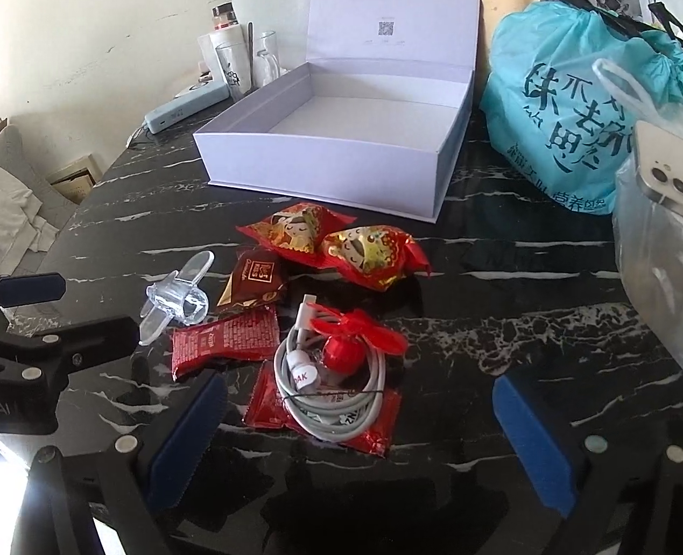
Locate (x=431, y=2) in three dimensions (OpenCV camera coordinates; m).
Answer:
(0.102, -0.328, 0.281)

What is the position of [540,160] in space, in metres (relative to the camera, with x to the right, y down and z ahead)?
(0.157, -0.094, 0.216)

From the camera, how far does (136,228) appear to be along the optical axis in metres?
0.286

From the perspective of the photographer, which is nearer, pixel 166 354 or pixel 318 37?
pixel 166 354

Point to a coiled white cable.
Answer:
(330, 379)

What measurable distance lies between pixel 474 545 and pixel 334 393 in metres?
0.102

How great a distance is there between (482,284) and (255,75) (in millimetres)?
390

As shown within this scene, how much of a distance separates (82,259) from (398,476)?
35.2 centimetres

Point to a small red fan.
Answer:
(357, 336)

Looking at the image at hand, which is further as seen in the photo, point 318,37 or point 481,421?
point 318,37

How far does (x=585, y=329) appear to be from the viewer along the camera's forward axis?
0.162 m

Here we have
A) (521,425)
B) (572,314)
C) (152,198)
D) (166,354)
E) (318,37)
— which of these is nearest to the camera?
(521,425)

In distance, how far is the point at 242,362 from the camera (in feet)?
0.599

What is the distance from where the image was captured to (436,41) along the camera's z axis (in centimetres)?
30.6

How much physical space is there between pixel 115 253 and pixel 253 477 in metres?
0.249

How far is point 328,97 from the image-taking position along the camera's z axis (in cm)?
40.8

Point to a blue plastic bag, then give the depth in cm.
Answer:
[588, 104], 14.9 cm

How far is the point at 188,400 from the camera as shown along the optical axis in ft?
0.282

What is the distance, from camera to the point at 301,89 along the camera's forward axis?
15.33 inches

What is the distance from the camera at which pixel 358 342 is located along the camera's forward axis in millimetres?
160

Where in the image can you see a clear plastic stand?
(176, 301)
